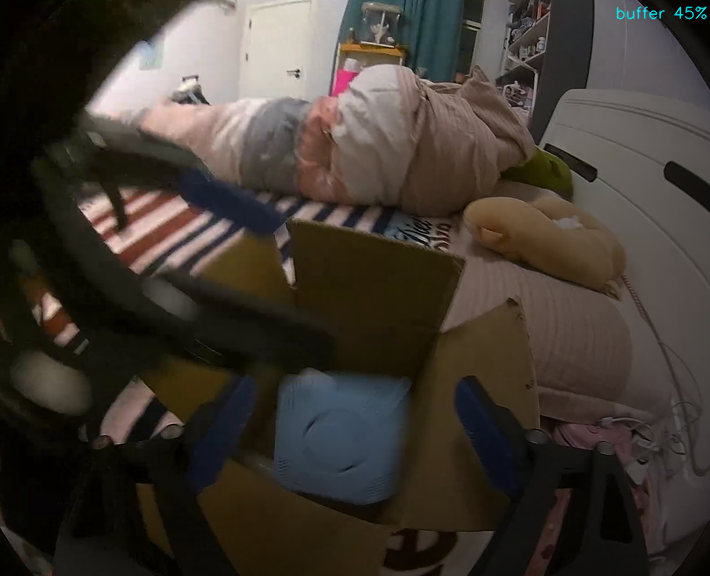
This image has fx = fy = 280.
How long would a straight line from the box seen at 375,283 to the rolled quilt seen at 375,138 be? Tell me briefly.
About 16.1 in.
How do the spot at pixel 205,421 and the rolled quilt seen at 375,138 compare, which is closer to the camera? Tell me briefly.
Closer: the spot at pixel 205,421
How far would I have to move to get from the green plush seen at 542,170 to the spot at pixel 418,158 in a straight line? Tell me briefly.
Somewhere around 15.8 in.
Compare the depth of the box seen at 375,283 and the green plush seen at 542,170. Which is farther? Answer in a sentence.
That would be the green plush.
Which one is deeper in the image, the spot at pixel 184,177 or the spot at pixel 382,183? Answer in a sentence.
The spot at pixel 382,183, it's more distant.
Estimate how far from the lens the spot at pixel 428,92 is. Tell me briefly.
18.6 in from the camera.
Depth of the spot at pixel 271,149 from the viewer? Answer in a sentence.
That's 22.4 in.
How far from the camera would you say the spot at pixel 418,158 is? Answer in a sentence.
It's roughly 20.4 in from the lens.
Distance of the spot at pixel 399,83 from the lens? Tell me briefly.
17.9 in.
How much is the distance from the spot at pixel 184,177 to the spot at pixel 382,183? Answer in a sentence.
My estimate is 20.8 in.
